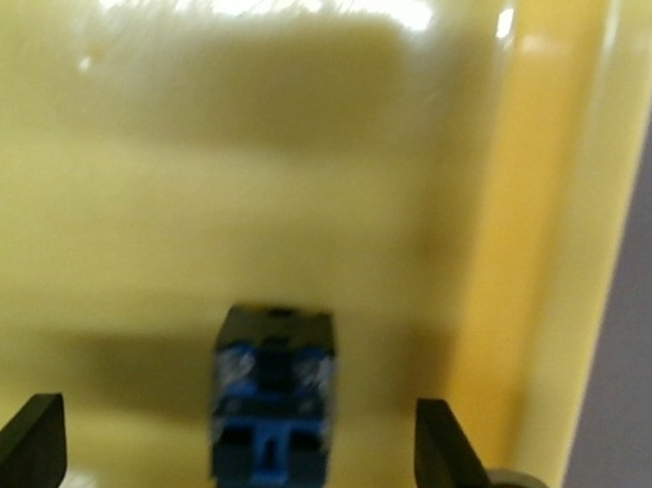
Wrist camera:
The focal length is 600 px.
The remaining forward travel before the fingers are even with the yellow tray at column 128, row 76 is 7 mm.
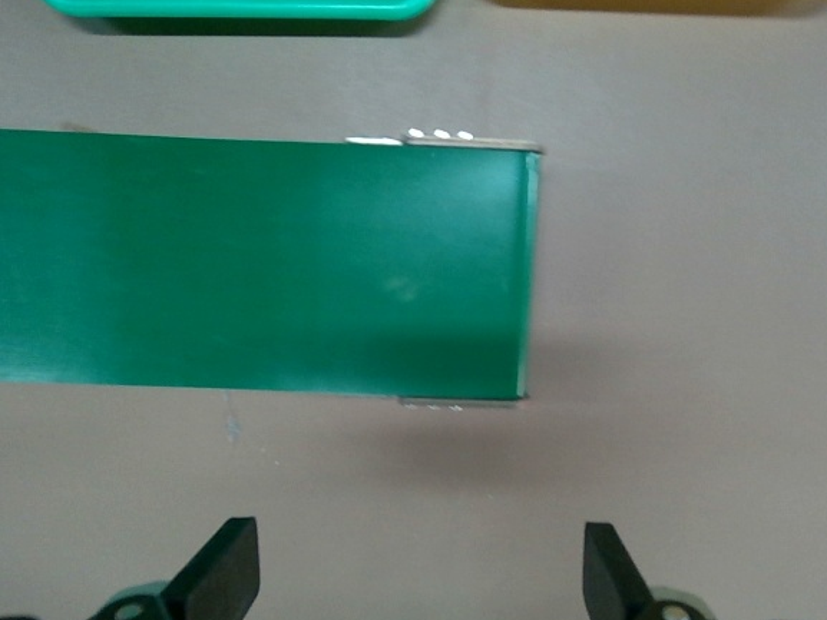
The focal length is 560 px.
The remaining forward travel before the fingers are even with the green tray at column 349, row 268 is 173 mm.
